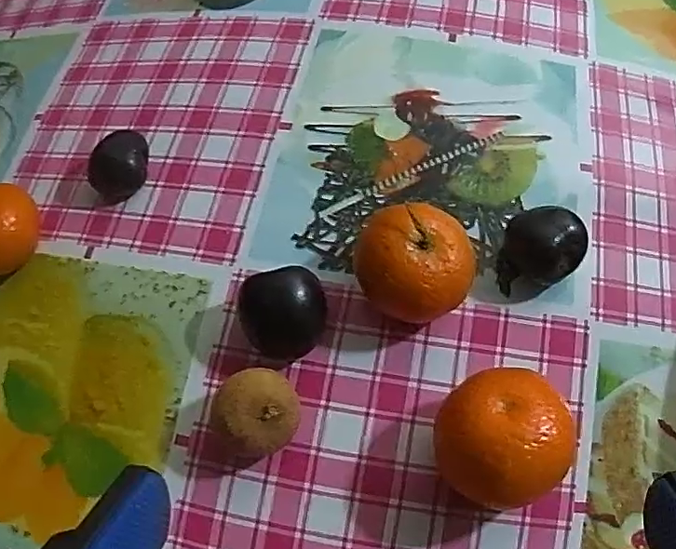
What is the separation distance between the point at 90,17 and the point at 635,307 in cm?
29.7

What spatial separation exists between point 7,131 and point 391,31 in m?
0.19

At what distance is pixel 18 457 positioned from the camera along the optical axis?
178 millimetres

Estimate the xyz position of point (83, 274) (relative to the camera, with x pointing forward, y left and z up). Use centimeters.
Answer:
(20.5, 9.8, 0.1)

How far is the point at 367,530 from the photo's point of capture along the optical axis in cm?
15.9

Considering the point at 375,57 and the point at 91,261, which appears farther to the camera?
the point at 375,57

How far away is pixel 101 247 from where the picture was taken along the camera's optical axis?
0.21m

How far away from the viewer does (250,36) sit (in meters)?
0.25

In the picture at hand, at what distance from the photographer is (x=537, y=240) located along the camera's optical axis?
17.2 centimetres

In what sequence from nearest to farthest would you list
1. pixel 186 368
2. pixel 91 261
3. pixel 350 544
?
pixel 350 544 < pixel 186 368 < pixel 91 261

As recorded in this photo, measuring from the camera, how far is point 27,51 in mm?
267

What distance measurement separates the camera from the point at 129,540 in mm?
90

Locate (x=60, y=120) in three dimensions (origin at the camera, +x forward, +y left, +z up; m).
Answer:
(0.241, 0.132, 0.073)

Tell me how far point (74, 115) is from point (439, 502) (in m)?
0.23

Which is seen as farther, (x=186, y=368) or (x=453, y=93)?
(x=453, y=93)

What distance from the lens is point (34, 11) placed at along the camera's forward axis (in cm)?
28.1

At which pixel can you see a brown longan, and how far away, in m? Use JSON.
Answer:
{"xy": [255, 418], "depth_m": 0.155}
